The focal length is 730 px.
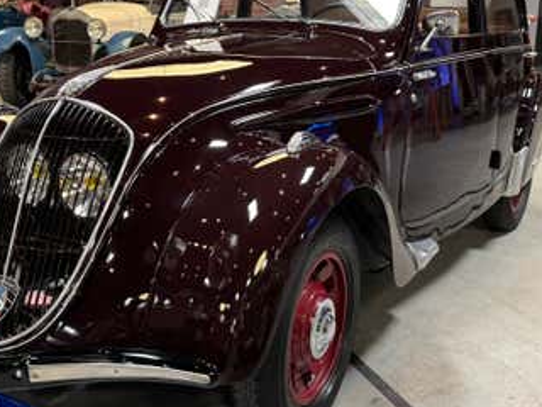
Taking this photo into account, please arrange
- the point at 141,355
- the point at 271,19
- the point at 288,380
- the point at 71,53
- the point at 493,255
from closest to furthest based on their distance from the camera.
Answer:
the point at 141,355
the point at 288,380
the point at 271,19
the point at 493,255
the point at 71,53

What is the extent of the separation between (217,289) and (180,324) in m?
0.12

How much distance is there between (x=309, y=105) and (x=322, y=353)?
0.74 meters

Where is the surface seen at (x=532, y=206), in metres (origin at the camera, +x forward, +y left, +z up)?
(4.58, -1.56, -0.01)

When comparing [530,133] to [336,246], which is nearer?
[336,246]

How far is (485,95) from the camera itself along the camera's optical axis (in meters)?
3.21

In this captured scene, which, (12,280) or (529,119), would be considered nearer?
(12,280)

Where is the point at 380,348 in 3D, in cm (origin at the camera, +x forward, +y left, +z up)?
(270, -39, -52)

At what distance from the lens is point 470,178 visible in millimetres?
3230

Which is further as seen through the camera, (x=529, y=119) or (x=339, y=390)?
(x=529, y=119)

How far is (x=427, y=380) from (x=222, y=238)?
3.60 feet

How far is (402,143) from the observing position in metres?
2.61

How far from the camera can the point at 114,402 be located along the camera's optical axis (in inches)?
87.9

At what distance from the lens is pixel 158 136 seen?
1.89m

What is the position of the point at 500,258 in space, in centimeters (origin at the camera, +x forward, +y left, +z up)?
(368, -111, -26)

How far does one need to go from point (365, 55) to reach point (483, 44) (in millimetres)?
928

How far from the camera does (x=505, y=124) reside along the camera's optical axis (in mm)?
3544

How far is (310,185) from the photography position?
75.0 inches

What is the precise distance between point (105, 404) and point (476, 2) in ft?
7.46

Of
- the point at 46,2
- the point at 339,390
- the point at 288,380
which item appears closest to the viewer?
the point at 288,380

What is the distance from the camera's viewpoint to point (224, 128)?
2.01 metres

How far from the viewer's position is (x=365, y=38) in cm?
261

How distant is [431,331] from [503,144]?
1.16 m
